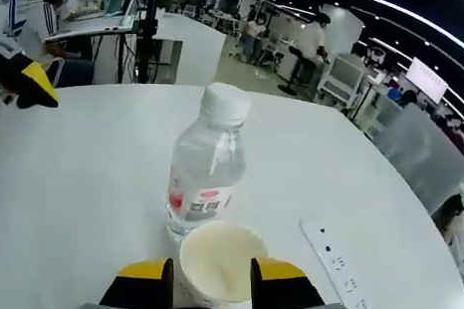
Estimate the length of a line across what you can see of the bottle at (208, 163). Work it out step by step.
Physical size ≈ 6.2 cm
Edge pixels: (173, 158), (244, 168)
Size in the image = √((244 − 173)² + (168 − 158)²) = 72 px
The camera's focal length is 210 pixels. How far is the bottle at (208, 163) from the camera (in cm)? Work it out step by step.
Depth = focal length × physical size / size in the image = 210 × 6.2 / 72 = 18.1 cm
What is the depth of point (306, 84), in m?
3.368
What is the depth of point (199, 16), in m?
4.482
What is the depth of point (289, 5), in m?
4.273
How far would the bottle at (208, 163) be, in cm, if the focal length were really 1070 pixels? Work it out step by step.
Depth = focal length × physical size / size in the image = 1070 × 6.2 / 72 = 92.1 cm
